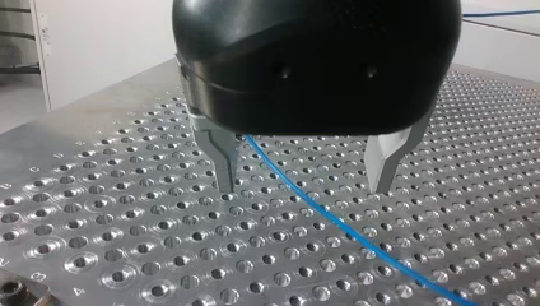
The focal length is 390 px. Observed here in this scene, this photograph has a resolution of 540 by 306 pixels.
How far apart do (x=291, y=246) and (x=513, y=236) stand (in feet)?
0.512

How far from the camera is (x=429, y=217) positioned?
261mm

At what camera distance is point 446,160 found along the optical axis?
343mm

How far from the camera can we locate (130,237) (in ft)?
0.659

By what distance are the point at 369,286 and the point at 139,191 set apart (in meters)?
0.143

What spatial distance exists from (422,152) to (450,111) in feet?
0.459

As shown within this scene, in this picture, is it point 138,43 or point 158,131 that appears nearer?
point 158,131

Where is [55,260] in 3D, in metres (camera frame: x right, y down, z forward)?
(-0.102, 0.044, 0.181)

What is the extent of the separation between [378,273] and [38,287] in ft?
0.528

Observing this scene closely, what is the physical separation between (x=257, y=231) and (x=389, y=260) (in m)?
0.075

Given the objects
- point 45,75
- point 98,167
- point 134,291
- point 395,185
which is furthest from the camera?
point 45,75

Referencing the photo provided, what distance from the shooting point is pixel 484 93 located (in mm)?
549

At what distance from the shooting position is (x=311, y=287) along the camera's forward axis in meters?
0.192

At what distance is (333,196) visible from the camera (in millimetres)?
264

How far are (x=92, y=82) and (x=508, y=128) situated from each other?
1466 millimetres

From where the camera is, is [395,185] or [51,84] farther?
[51,84]

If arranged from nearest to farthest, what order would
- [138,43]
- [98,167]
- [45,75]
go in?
[98,167]
[138,43]
[45,75]

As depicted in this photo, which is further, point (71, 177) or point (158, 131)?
point (158, 131)

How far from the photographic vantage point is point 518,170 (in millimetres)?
348

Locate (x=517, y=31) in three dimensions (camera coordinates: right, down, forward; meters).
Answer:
(0.646, -0.355, 1.028)

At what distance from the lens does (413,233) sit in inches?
9.56

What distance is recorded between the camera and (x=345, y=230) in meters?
0.235

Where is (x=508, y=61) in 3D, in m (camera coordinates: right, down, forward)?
(0.635, -0.280, 1.052)
